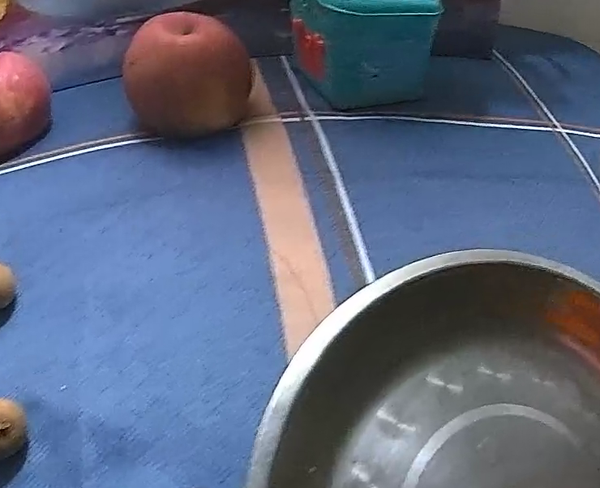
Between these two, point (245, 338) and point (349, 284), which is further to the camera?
point (349, 284)

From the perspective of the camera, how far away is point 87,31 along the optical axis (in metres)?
0.314

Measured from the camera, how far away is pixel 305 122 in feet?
1.014

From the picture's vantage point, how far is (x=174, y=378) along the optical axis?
199 mm

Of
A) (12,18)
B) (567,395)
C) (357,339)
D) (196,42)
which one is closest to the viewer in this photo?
(357,339)

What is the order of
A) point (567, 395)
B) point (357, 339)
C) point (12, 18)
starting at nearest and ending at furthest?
point (357, 339) < point (567, 395) < point (12, 18)

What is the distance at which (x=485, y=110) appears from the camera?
0.345 meters

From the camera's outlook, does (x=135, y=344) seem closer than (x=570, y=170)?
Yes

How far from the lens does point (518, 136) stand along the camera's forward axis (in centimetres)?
33.2

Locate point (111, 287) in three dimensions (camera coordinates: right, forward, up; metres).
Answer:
(-0.090, 0.226, -0.019)

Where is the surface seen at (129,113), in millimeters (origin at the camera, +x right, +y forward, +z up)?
(-107, 312, 91)

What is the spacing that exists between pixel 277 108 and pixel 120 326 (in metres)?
0.178

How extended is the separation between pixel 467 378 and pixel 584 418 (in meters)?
0.068

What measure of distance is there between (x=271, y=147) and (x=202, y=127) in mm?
41

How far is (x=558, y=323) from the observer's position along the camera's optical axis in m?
0.219

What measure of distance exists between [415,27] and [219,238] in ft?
0.595

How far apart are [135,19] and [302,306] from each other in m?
0.242

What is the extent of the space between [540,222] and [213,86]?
0.664 ft

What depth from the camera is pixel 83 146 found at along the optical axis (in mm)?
290

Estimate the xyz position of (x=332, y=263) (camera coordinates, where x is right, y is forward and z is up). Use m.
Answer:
(0.016, 0.243, -0.009)

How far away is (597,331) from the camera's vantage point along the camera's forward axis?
0.213m

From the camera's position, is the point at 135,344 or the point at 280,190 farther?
the point at 280,190

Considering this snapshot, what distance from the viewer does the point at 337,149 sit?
29.5 cm
